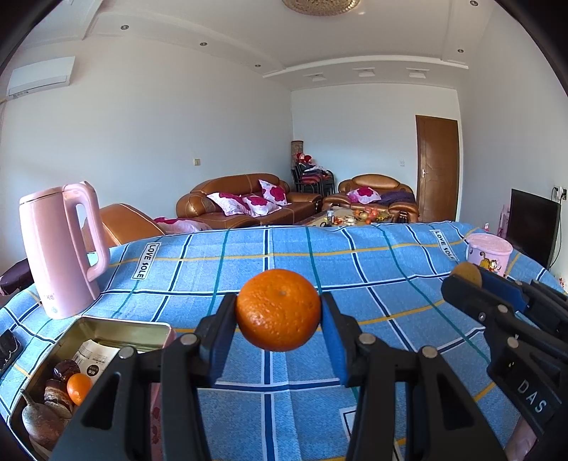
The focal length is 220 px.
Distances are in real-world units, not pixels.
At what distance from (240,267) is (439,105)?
4632 mm

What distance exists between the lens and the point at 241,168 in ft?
10.547

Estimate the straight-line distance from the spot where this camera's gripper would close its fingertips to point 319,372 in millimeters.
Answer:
109

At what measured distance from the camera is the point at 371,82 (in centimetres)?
309.1

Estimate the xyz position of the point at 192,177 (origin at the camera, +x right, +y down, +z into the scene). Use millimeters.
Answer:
(-1085, -826, 2518)

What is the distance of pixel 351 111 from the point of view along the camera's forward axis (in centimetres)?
354.1

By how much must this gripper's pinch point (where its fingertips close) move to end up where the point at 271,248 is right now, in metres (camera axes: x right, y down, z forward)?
(-0.011, -0.024, 0.253)

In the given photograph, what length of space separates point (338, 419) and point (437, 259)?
36.1 centimetres

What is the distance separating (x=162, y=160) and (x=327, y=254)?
245.4cm

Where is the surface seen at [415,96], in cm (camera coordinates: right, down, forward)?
(260.1, -276.0, 279.2)

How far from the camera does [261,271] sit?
1.136 feet

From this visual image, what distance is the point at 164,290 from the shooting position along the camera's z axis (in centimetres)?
31.0

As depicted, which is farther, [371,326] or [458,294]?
[371,326]

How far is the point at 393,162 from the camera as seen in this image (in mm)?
3458

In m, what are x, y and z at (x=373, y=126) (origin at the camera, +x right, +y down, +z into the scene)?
(1.831, -2.222, 3.429)

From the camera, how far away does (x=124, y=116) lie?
1579 mm

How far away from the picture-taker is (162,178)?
2168mm

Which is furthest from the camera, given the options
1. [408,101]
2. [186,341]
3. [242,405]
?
[408,101]

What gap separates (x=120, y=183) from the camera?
174.8 centimetres

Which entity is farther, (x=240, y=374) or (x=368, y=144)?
(x=368, y=144)

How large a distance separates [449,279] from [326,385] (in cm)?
13.7

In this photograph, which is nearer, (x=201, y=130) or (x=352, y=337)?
(x=352, y=337)

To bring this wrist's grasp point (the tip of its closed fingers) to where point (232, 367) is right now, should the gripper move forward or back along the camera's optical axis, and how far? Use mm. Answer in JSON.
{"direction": "forward", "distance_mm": 57}

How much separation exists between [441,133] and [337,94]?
7.315 feet

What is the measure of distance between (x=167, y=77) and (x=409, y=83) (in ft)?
13.406

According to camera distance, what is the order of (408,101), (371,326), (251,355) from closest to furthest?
(251,355), (371,326), (408,101)

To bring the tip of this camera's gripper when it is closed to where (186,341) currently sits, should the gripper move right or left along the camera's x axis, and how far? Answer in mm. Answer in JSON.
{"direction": "left", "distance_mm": 35}
